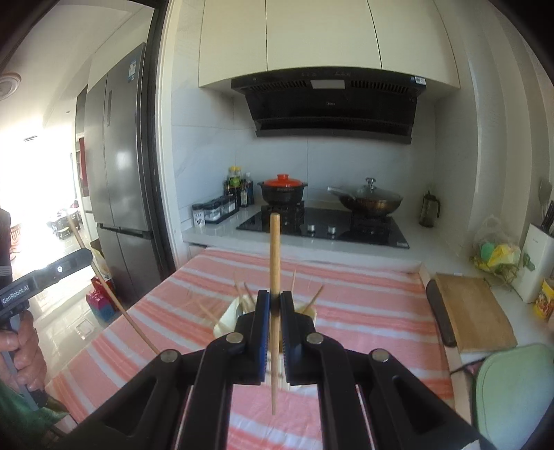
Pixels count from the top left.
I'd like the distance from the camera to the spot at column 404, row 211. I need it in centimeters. 108.8
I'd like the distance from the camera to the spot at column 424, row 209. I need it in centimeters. 95.8
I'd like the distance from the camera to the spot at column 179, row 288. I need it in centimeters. 63.2
